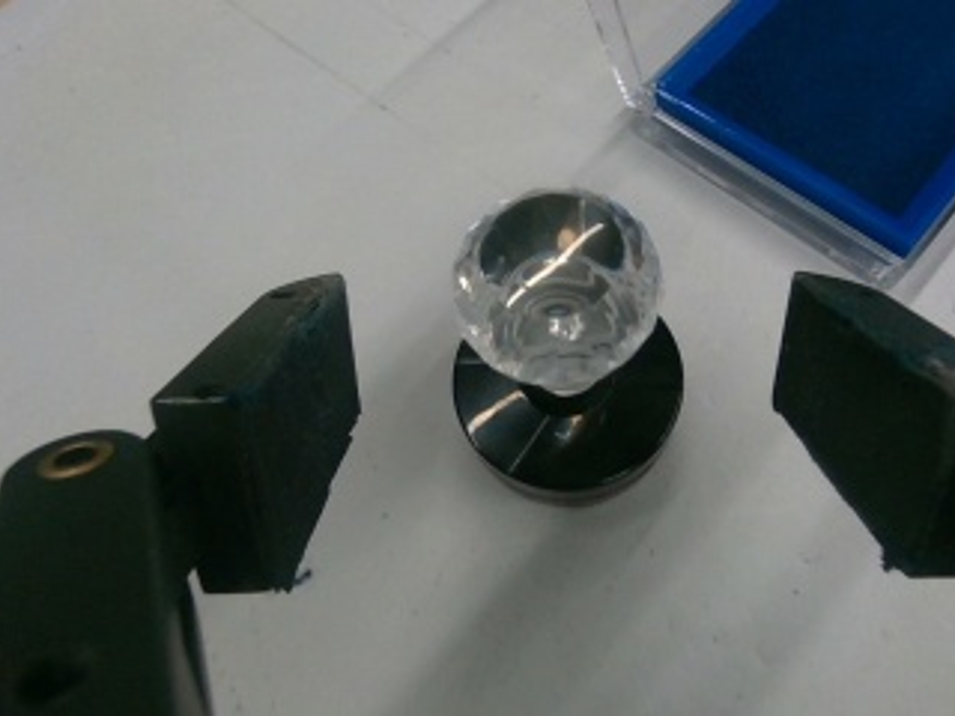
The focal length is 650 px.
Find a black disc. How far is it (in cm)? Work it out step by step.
Location: (571, 446)
Opposite edges: (464, 429), (677, 404)
Span in pixels = √((677 - 464)² + (429 - 404)²) = 214 px
Real span ≈ 4.8 cm
Depth = focal length · real span / span in pixels = 650 · 4.8 / 214 = 14.6 cm
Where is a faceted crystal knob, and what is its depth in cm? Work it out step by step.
Location: (559, 269)
Opposite edges: (484, 359), (628, 216)
Span in pixels = √((628 - 484)² + (359 - 216)²) = 203 px
Real span ≈ 3.3 cm
Depth = focal length · real span / span in pixels = 650 · 3.3 / 203 = 10.6 cm
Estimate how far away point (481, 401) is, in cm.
14.8
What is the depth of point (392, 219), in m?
0.194
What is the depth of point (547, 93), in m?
0.207
